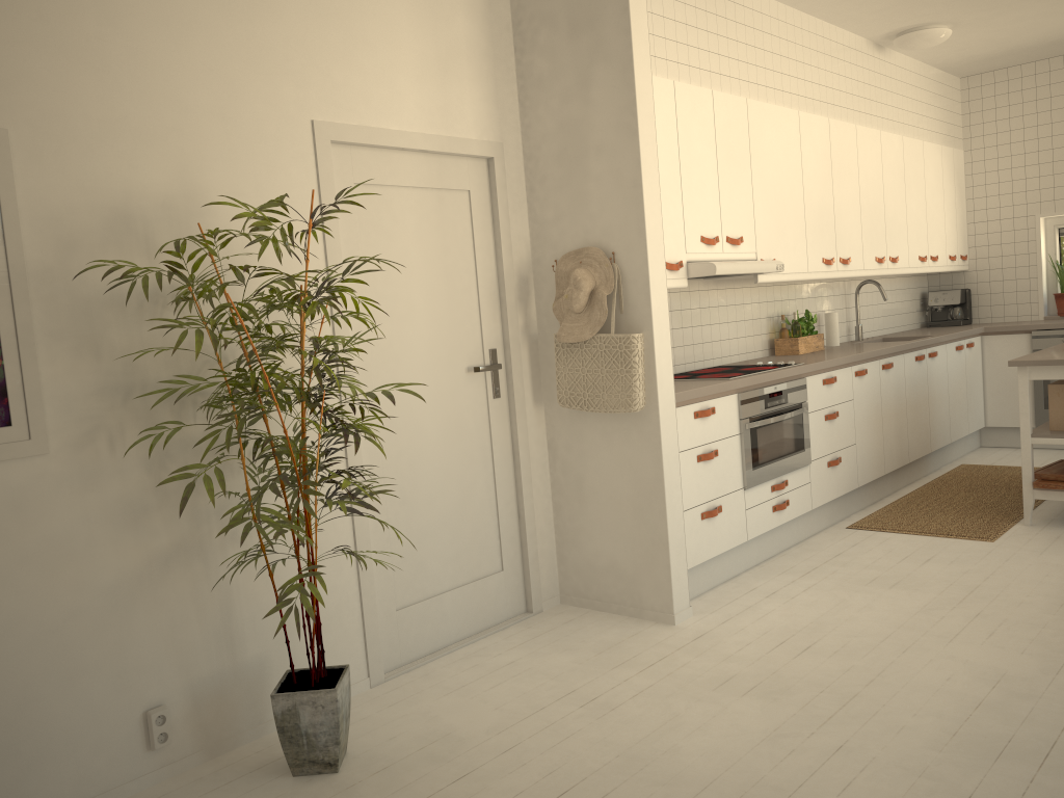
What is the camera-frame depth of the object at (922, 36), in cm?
592.6
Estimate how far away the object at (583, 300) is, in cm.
378.8
